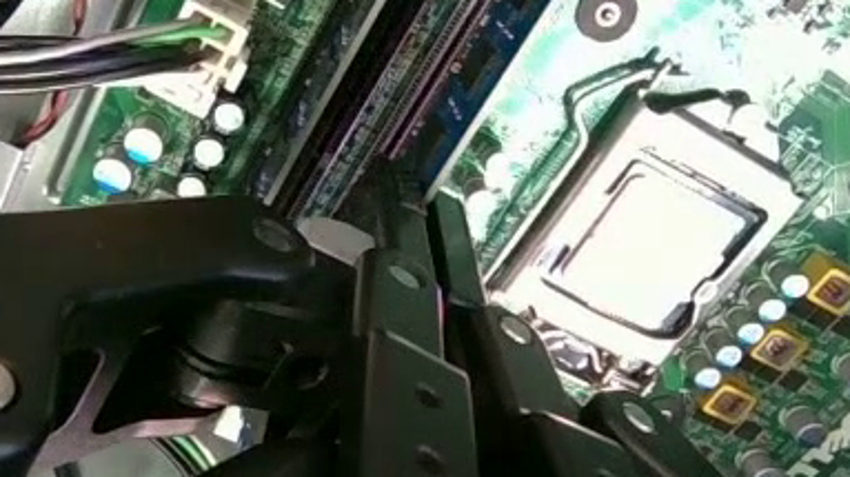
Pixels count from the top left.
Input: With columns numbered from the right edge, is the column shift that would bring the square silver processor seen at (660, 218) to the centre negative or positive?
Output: positive
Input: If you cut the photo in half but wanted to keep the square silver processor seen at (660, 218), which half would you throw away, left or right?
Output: left
